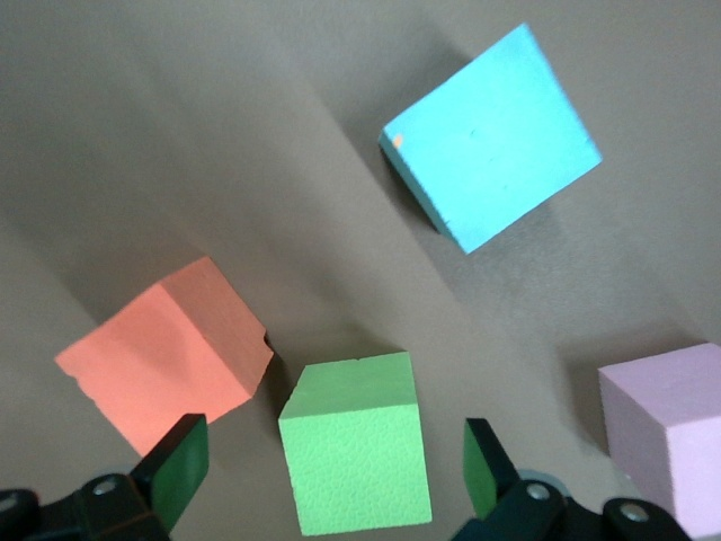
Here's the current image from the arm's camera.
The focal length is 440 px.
Question: For the TCP to reach the green block located at (355, 455), what translation is needed in the TCP frame, in inches? Format: JSON Positive means right and up and forward.
Answer: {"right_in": 0.3, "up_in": -0.5, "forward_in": 0.5}

